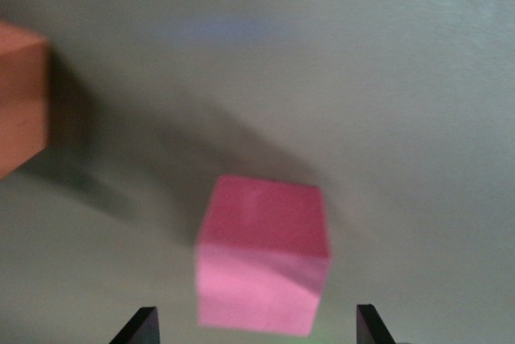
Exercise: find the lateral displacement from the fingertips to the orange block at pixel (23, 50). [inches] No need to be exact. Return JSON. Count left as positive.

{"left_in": 4}

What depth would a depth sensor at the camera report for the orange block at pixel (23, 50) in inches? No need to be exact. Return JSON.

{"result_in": 6}

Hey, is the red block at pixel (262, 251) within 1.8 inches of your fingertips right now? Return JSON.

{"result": true}

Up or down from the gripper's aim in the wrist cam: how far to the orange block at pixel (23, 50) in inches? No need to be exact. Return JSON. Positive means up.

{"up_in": 5}

